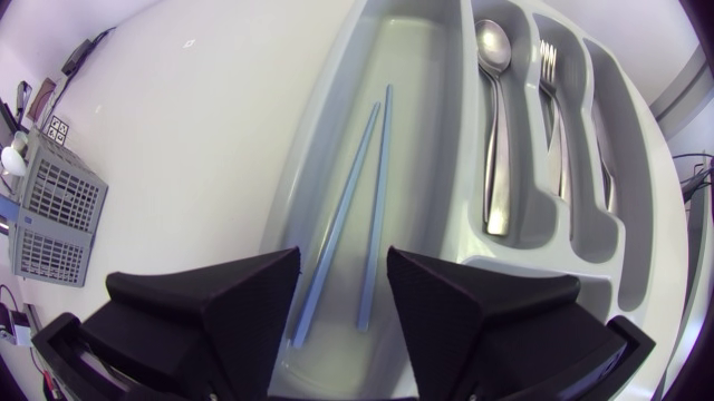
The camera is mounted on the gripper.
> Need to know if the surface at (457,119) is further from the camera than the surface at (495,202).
Nope
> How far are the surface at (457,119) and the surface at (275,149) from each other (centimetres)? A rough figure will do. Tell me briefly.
Just about 13 centimetres.
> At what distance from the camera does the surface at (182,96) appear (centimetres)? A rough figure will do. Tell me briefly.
23 centimetres, roughly.
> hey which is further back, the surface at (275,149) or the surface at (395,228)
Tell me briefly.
I think the surface at (275,149).
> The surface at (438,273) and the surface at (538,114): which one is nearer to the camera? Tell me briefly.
The surface at (438,273) is the nearer one.
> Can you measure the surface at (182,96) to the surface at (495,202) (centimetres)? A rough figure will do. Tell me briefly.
Looks like 31 centimetres.
